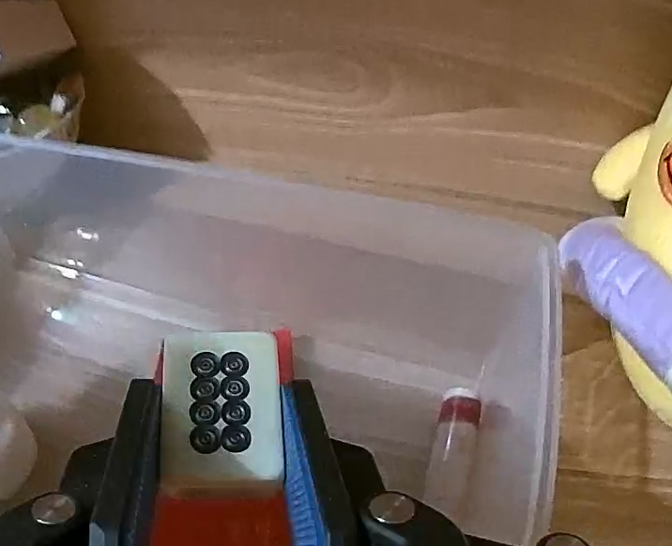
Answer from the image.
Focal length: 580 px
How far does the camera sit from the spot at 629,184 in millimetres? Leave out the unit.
260
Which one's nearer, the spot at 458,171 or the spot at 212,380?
spot at 212,380
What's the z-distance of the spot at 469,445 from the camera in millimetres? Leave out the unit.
193
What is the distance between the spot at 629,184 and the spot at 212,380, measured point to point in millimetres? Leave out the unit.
234
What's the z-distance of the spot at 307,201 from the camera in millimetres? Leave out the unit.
196
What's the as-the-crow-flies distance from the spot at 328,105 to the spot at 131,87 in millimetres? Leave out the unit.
117
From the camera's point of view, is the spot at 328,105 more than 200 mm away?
Yes
